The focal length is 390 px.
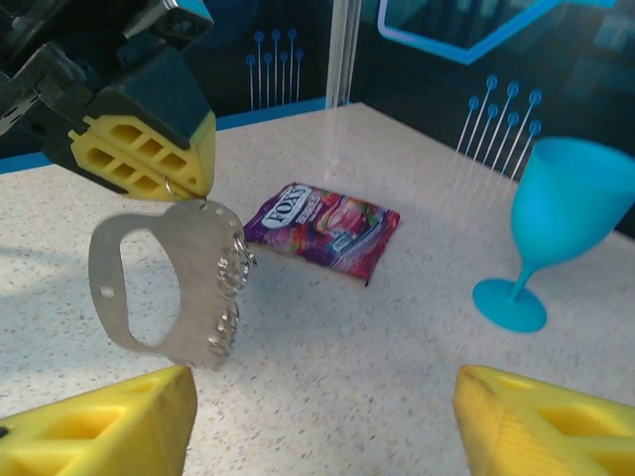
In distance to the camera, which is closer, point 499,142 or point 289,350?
point 289,350

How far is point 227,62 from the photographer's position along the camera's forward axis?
0.702 meters

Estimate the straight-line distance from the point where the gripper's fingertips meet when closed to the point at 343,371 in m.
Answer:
0.248

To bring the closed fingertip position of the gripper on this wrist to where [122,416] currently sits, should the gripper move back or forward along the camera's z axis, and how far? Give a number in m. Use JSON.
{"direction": "back", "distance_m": 0.025}

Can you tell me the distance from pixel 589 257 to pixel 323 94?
62.5 centimetres

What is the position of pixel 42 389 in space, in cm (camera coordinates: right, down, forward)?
(-21.2, 11.3, 29.5)

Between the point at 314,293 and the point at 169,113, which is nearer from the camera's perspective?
the point at 169,113

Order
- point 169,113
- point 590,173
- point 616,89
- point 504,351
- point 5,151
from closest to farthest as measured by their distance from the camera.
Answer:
point 169,113, point 590,173, point 504,351, point 616,89, point 5,151

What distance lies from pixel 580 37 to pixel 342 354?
0.507 m

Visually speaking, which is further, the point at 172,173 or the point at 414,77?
the point at 414,77

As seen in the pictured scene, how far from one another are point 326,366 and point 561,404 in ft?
0.898

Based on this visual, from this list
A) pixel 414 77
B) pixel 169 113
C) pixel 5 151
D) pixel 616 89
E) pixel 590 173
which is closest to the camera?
pixel 169 113

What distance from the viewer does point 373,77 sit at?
0.804 metres

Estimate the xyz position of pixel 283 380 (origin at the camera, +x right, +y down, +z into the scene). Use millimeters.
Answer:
(-29, 113, 318)

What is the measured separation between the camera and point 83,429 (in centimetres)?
7.3

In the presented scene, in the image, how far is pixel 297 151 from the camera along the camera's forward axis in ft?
2.100

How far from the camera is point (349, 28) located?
0.781 metres

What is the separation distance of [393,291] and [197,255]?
24.9 cm

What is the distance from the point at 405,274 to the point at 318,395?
0.176m

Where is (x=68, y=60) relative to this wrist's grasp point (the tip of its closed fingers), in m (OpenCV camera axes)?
(-0.088, -0.097, 0.040)

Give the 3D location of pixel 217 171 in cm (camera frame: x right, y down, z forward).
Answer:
(-14.9, -10.4, 57.1)

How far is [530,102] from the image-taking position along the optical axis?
57.1 cm

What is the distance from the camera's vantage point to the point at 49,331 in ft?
1.100

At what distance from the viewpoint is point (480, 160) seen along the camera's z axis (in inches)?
26.12

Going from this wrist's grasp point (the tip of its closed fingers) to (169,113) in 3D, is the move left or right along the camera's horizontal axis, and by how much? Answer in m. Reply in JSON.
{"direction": "left", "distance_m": 0.063}

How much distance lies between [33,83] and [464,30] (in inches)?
25.63

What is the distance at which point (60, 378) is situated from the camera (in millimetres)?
303
